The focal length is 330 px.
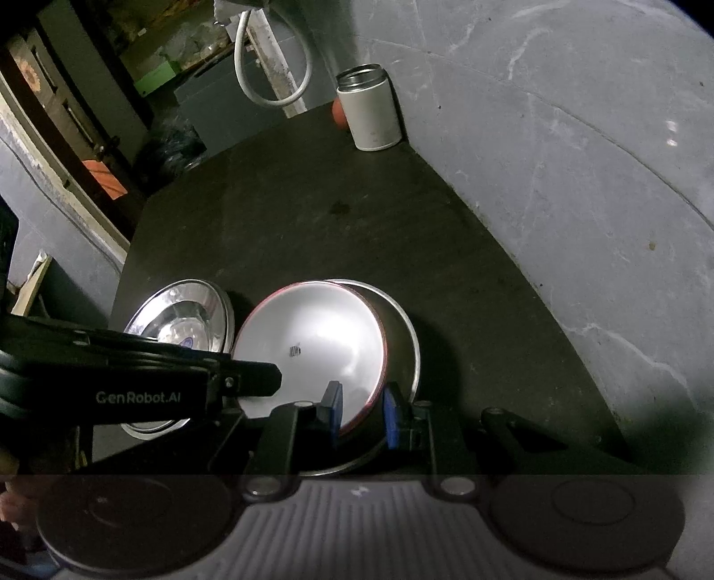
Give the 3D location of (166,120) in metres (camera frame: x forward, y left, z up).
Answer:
(1.419, 1.138, 1.082)

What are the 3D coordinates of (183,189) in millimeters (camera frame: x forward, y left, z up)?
(518, 334, 221)

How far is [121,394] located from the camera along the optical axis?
8.4cm

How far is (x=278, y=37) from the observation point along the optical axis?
0.566m

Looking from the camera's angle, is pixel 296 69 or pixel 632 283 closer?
pixel 632 283

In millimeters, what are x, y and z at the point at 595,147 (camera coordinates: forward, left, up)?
(103, -100, 70)

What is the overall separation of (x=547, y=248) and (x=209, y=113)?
1215mm

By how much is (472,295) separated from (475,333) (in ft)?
0.106

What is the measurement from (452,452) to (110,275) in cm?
123.6

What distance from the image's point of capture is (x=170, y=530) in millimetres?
38

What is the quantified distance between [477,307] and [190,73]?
2045 millimetres

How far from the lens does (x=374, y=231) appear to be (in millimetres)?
301

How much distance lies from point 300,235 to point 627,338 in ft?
0.976

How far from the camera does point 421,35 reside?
0.190 m

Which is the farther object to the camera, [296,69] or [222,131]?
[222,131]

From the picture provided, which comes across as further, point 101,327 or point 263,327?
point 101,327

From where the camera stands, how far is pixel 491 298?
22.9 centimetres

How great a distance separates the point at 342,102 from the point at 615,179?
1.100 ft

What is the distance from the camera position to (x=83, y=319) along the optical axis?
962 millimetres

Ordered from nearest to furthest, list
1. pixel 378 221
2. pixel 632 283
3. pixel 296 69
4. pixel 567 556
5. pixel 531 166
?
pixel 567 556, pixel 632 283, pixel 531 166, pixel 378 221, pixel 296 69

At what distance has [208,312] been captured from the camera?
263mm

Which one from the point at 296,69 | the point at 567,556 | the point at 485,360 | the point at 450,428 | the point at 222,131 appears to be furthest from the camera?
the point at 222,131

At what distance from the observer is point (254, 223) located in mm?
368
